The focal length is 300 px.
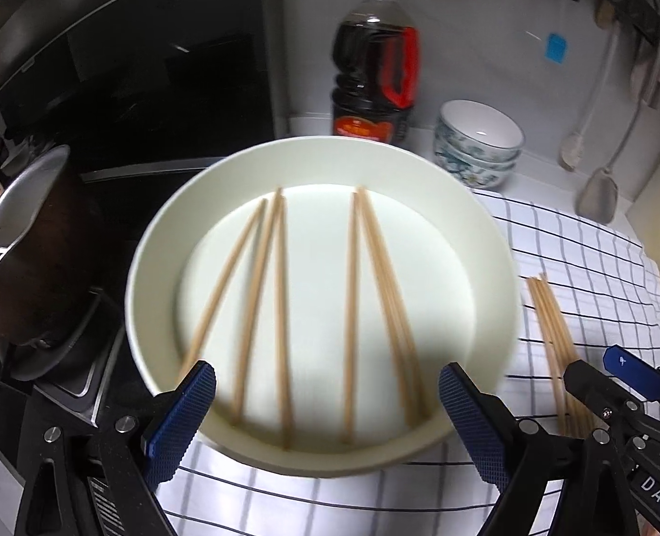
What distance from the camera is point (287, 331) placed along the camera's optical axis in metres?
0.22

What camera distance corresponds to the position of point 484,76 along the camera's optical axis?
0.31 m

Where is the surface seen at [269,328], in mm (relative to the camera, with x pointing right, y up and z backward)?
(-46, -46, -220)

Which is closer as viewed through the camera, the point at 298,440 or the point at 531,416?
the point at 298,440

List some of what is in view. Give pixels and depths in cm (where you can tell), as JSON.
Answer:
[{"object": "metal pot", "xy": [26, 231]}, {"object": "checked cloth", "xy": [590, 260]}, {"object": "dark sauce bottle", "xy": [372, 74], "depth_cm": 26.2}, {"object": "white round dish", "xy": [169, 269], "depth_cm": 22.9}]

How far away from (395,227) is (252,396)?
0.20m

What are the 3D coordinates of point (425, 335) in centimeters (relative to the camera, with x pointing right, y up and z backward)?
(7.6, -5.3, -21.9)

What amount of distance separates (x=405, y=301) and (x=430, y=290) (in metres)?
0.03

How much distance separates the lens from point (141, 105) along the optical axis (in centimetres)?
30.7

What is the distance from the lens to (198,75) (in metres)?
0.28

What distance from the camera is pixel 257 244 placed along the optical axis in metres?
0.27

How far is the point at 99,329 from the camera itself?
0.21 metres

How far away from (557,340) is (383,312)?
20.1cm

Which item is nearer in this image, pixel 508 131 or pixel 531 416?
pixel 531 416

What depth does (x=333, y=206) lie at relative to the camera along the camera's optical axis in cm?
29.8

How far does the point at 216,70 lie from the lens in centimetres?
27.7

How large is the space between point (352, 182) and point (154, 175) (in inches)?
12.47

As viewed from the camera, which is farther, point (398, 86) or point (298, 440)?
point (398, 86)
